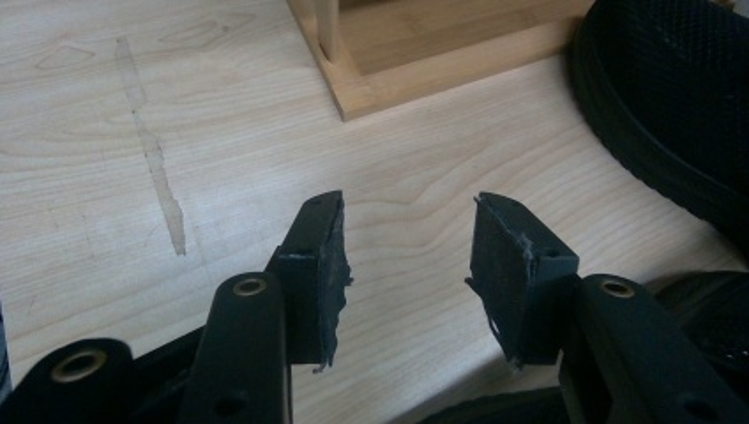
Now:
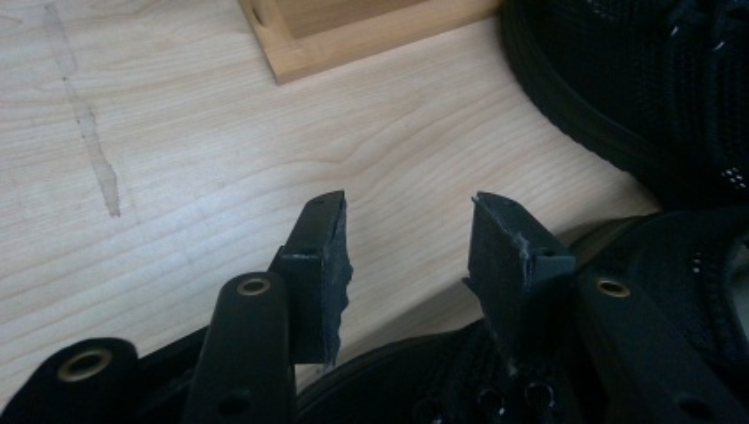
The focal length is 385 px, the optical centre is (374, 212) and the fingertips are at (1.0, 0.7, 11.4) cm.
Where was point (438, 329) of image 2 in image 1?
[513, 387]
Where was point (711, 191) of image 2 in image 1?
out of view
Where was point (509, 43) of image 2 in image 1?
[577, 81]
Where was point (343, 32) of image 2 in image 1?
[410, 69]
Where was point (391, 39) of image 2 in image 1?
[458, 77]
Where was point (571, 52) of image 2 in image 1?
[652, 96]
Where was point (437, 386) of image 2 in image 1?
out of view
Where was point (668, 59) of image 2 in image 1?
out of view
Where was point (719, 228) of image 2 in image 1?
out of view
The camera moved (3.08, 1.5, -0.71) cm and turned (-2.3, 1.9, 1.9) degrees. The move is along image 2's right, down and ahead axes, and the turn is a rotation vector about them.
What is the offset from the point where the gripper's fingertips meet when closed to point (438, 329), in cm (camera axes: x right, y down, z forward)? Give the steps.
In image 1: (513, 387)
Lens distortion: small
Without the rotation = (513, 387) rotated by (2.3, -1.9, -1.9) degrees = (502, 362)
Shift in x = 502 - 438 = 64 px
Pixels from centre = 502 - 374 = 128 px
Depth = (focal length * move right - pixels from centre * move ahead) / shift = (385 * 3.08 - 128 * (-0.71)) / 64 = (1185.8 - (-90.88)) / 64 = 1276.68 / 64 = 19.9 cm
Right of the camera = (x - centre x) * depth / focal length = (438 - 374) * 19.9 / 385 = 3.3 cm
Down from the camera = (y - centre y) * depth / focal length = (329 - 212) * 19.9 / 385 = 6.0 cm
Offset = (right, down, depth) - fingertips = (3.3, 6.0, 19.9) - (1.0, 0.7, 11.4) = (2.3, 5.3, 8.5) cm
Between the fingers? no
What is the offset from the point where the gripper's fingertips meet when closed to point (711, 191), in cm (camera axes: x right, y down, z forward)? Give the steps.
In image 1: out of view, so can't triangulate
Depth by eye ≈ 20.0 cm
Right of the camera ≈ 17.7 cm
Down from the camera ≈ -1.1 cm
Offset = (right, down, depth) - fingertips = (17.7, -1.1, 20.0) - (1.0, 0.7, 11.4) = (16.7, -1.8, 8.6) cm
Between the fingers? no
